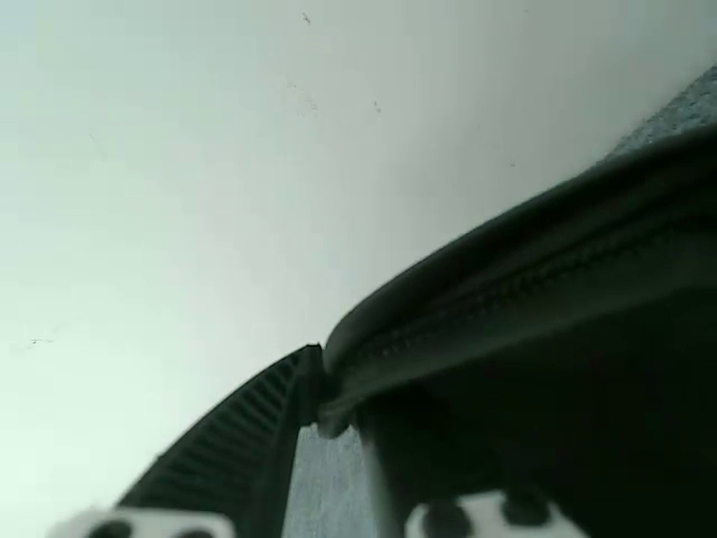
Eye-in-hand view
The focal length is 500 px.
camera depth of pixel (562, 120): 12 inches
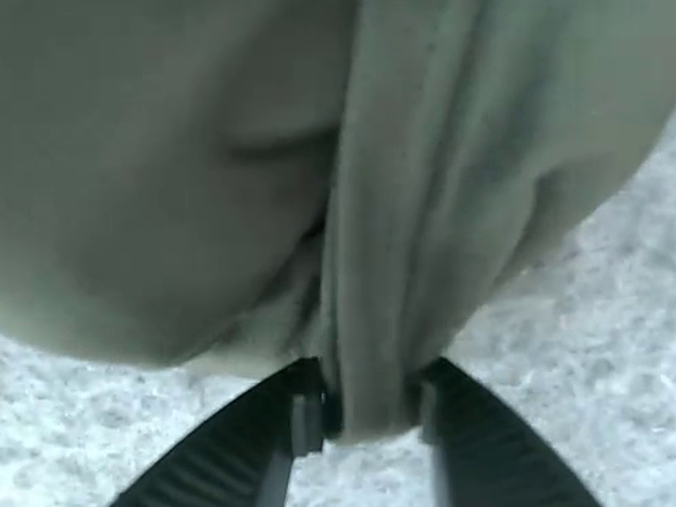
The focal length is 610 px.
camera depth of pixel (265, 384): 5 inches
